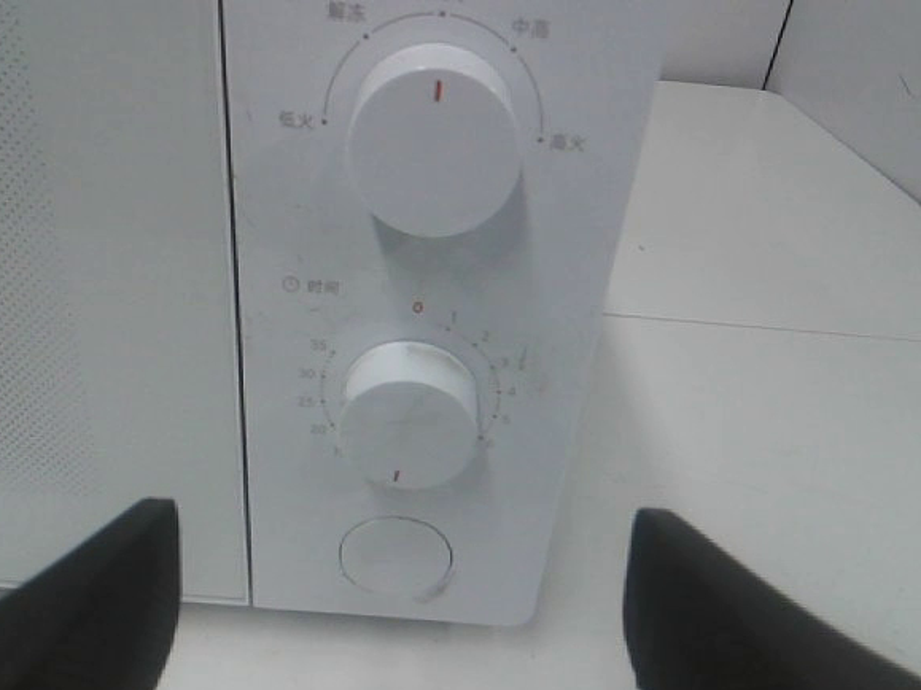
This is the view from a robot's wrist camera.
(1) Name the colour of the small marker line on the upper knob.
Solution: The marker line on the upper knob is red.
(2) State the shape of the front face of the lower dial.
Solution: The front face of the lower dial is round.
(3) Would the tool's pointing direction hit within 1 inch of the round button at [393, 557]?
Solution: no
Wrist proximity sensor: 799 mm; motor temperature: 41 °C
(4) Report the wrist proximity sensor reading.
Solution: 799 mm
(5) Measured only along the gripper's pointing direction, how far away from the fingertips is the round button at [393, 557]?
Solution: Roughly 4.3 inches.
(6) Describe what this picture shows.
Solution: The front of a pale microwave-style appliance with Chinese labels, two dials and a button stands on a white surface, with two dark gripper fingers at the bottom of the view.
